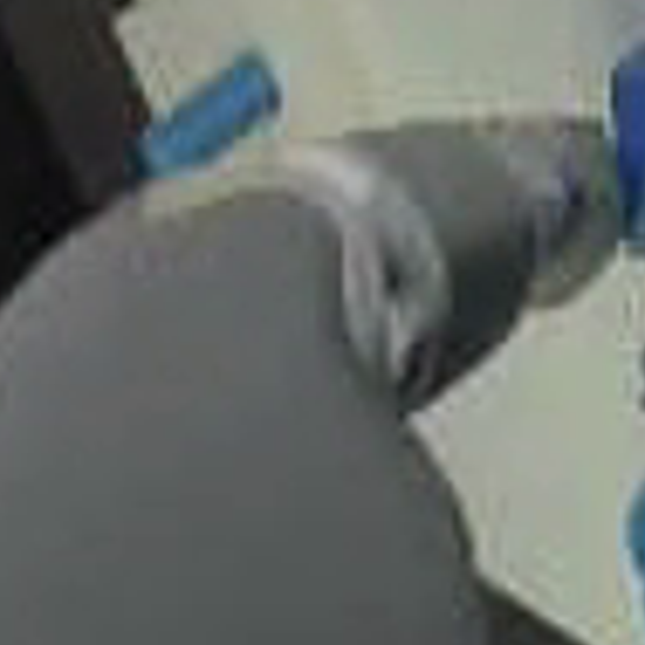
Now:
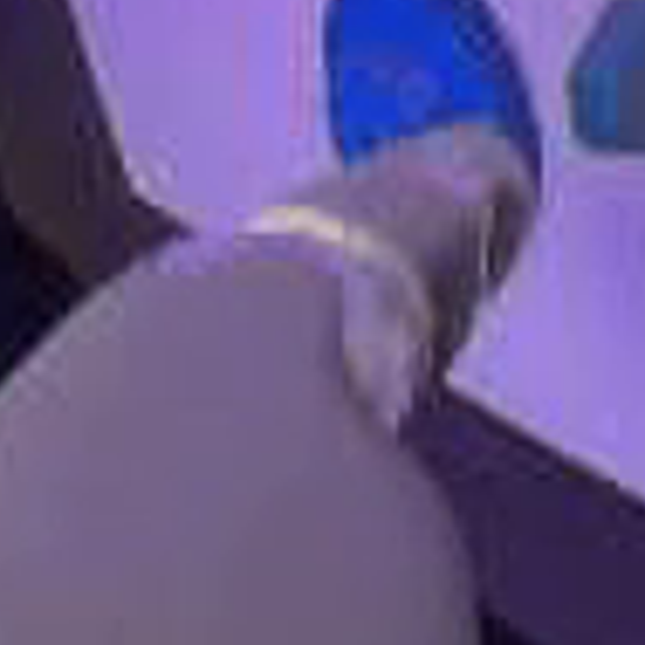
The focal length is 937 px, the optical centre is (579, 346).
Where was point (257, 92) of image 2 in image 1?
[538, 501]
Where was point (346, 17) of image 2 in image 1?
out of view
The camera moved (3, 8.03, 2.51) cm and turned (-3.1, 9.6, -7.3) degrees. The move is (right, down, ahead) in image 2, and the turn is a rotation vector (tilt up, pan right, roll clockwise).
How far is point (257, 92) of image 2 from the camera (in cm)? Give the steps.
Same point in image 1: (538, 501)
Lens distortion: too large to triangulate
Estimated depth ≈ 26.9 cm
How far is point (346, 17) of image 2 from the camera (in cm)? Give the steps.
Same point in image 1: out of view, so can't triangulate
Estimated depth ≈ 19.2 cm
